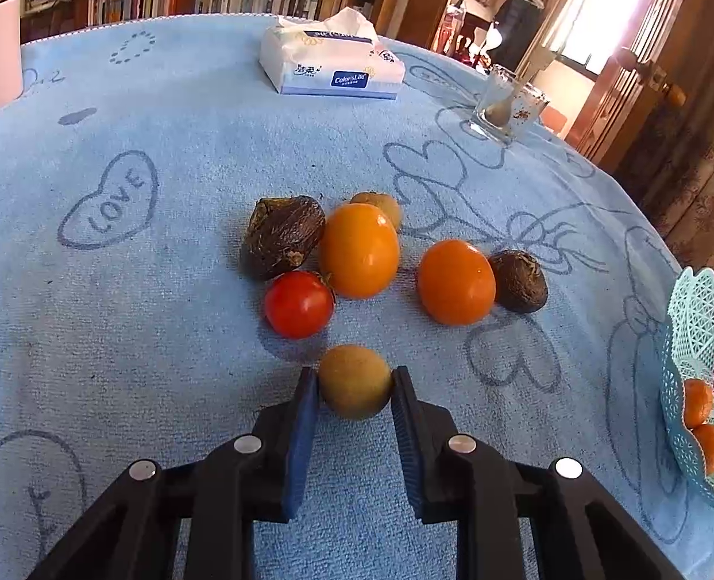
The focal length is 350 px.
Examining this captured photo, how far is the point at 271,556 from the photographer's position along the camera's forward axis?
8.9 centimetres

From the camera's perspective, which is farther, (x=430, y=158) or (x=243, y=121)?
(x=430, y=158)

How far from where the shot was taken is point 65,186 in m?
0.150

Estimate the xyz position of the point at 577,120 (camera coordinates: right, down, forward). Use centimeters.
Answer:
(100.6, -76.6, 124.3)

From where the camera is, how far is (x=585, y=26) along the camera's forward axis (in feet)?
7.894

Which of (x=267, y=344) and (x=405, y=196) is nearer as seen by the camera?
(x=267, y=344)

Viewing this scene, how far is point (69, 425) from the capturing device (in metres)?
0.091

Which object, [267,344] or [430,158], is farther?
[430,158]

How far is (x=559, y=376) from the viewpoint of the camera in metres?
0.165

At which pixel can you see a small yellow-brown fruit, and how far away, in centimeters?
[355,381], 11.2 centimeters

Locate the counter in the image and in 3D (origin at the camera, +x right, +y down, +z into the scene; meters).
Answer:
(71,310), at (-0.123, 0.009, 0.116)

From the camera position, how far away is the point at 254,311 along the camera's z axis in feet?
0.476

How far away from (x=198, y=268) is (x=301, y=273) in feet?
0.170

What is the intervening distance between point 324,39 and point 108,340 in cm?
29.3

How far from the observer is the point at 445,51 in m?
2.355

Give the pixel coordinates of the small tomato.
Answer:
(299, 305)

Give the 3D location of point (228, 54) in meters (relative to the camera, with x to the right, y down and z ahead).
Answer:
(-0.137, -0.252, 0.299)

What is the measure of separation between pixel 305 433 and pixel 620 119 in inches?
34.16

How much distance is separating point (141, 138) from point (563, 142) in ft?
1.602

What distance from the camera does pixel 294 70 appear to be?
25.2cm
